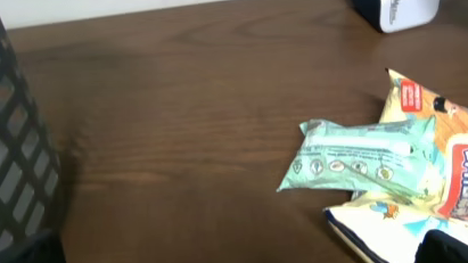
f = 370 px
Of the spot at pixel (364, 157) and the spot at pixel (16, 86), the spot at pixel (16, 86) is higher.
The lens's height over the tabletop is 27.6 centimetres.
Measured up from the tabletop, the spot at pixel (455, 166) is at 5.2 centimetres.
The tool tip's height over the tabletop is 18.6 centimetres.
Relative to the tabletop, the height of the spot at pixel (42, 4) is 3.1 centimetres.
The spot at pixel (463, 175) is 5.0 centimetres above the tabletop.
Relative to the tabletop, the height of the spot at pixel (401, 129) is 5.6 centimetres.
